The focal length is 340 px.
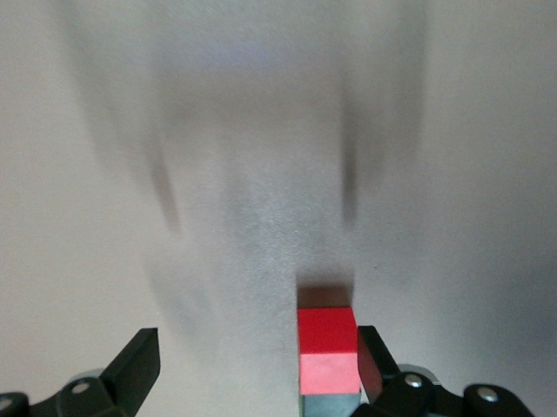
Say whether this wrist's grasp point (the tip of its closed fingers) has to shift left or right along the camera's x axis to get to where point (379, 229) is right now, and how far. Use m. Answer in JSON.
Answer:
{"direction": "right", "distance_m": 0.066}

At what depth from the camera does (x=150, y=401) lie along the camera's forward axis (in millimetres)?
253

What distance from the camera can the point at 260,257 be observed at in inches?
7.71

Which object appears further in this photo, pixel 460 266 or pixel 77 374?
pixel 77 374

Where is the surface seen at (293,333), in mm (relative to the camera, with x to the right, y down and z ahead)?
(9, 82, 223)

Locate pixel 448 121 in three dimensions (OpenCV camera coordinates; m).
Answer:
(0.081, -0.043, 0.162)

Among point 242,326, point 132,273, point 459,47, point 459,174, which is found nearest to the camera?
point 459,47

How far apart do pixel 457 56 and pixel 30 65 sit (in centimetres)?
18.9

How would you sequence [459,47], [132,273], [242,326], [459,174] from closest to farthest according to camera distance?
[459,47], [459,174], [132,273], [242,326]

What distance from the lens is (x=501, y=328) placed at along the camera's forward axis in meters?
0.226

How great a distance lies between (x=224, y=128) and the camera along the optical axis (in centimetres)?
16.1

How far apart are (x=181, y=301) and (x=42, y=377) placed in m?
0.128

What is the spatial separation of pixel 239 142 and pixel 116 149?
61 millimetres

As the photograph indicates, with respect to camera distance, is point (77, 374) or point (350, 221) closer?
point (350, 221)

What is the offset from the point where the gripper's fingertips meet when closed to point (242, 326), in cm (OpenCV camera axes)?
(-1.4, 1.6, 5.6)

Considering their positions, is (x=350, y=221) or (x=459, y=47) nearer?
(x=459, y=47)

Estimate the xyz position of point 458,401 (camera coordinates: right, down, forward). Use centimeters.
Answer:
(5.3, 5.8, 10.0)

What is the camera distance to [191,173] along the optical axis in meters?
0.171

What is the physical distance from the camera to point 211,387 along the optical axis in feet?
0.807

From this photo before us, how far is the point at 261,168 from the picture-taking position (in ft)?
0.562

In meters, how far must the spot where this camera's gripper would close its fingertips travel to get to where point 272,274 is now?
0.044

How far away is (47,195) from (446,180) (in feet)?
0.687

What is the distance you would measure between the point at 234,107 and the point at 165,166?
46 mm

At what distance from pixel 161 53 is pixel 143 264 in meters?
0.116

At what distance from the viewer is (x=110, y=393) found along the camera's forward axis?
110 mm

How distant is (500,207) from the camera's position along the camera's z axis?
0.603 feet

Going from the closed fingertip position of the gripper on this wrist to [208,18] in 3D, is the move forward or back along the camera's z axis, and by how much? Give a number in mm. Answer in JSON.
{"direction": "back", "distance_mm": 23}
